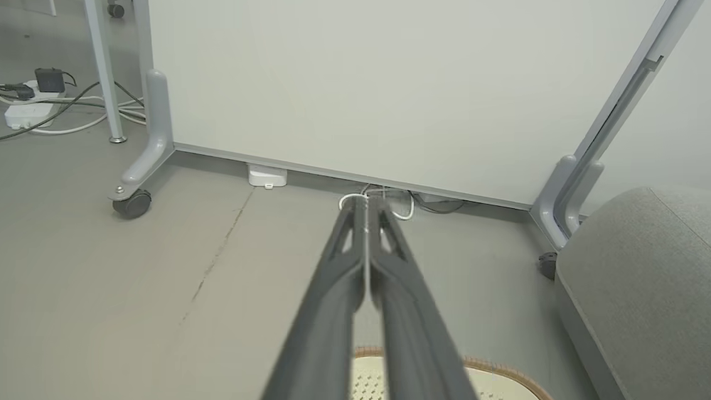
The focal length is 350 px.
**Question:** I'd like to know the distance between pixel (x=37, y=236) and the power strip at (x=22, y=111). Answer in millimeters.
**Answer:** 505 mm

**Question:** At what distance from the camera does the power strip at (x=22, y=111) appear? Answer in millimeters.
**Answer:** 924 mm

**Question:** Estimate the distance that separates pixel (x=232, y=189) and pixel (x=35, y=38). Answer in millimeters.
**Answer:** 1327 mm

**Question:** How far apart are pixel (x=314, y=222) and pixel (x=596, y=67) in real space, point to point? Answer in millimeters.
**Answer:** 701 mm

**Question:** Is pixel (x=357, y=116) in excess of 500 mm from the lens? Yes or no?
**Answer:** Yes

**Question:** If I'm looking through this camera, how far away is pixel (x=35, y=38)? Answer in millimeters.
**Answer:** 1413 mm

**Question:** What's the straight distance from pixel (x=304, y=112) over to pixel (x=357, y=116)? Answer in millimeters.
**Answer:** 119 mm

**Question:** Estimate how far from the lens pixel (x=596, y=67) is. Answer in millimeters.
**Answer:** 682 mm

